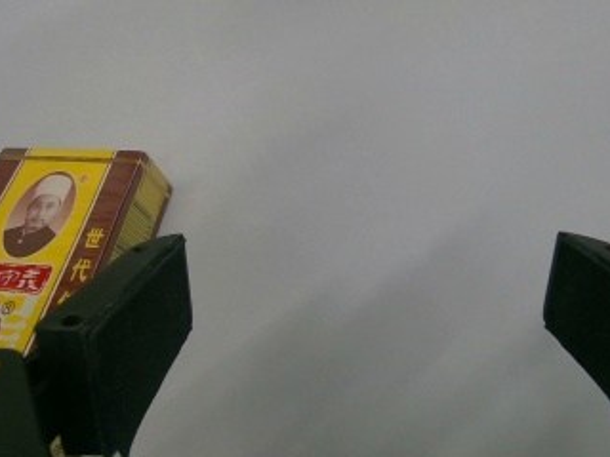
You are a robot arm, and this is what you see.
1. Tell me how far into the scene the point at (469,134) sits, measured from the camera. I need it in cm. Return JSON.
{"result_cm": 15.8}
2. Would the point at (166,214) be farther from the viewpoint than the point at (589,212)? Return JSON.
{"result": true}
3. What margin of depth does the point at (210,313) have over the point at (559,406) (cm)? Return JSON.
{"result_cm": 2.9}
4. the depth at the point at (462,143) (cm)? Return JSON.
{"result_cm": 15.7}
5. camera to the point at (254,77) distance pls
I need it in cm. Return JSON.
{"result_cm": 19.1}
